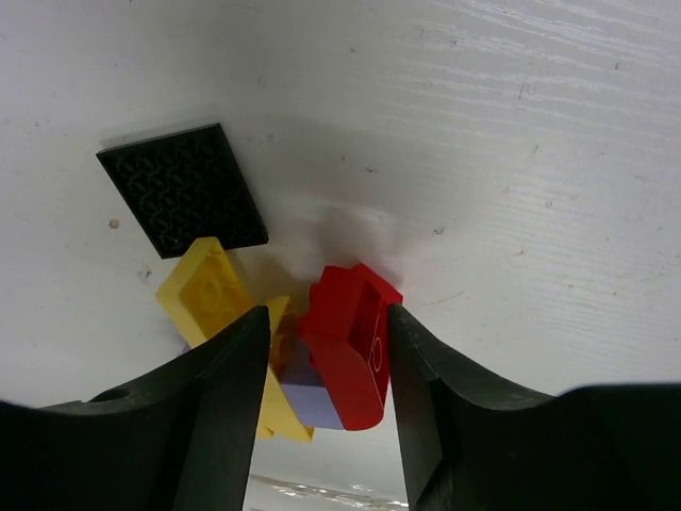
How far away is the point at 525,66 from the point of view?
0.386 feet

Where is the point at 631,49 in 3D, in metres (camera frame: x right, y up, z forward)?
(0.078, 0.056, 0.112)

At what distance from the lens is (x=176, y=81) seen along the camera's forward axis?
13.0cm

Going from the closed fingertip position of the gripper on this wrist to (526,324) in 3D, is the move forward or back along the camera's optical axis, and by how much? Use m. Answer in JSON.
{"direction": "forward", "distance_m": 0.031}

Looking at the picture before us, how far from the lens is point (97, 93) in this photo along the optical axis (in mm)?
135

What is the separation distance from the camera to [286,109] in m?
0.132

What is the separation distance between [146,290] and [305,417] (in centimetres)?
9.3

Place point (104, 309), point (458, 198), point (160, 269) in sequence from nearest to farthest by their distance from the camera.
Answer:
1. point (458, 198)
2. point (160, 269)
3. point (104, 309)

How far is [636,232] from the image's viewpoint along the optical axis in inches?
5.78

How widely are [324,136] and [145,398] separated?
96 millimetres

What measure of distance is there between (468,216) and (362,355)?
62 millimetres

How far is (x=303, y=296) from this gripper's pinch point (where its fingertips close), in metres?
0.036

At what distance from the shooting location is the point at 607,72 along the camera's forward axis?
11.6 cm

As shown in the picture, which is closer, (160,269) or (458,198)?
(458,198)

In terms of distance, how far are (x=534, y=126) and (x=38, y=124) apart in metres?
0.165

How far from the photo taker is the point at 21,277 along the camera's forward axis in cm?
19.5

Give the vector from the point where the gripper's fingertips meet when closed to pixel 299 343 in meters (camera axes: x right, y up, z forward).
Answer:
(-0.012, -0.014, 0.017)

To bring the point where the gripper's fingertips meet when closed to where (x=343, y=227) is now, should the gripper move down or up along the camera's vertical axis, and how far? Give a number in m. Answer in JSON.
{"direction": "up", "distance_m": 0.031}

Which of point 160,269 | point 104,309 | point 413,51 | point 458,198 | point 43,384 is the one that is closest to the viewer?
point 413,51

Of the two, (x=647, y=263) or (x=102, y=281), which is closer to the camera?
(x=647, y=263)

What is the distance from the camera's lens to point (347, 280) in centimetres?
14.7

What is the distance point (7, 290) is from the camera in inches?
7.95

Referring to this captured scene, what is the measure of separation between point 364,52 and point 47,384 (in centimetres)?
26.8

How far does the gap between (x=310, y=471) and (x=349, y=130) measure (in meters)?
0.245

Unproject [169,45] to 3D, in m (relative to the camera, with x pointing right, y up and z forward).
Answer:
(-0.051, 0.063, 0.123)

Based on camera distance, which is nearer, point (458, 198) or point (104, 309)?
point (458, 198)

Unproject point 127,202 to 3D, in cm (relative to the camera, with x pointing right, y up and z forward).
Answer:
(-8.0, 2.1, 15.6)
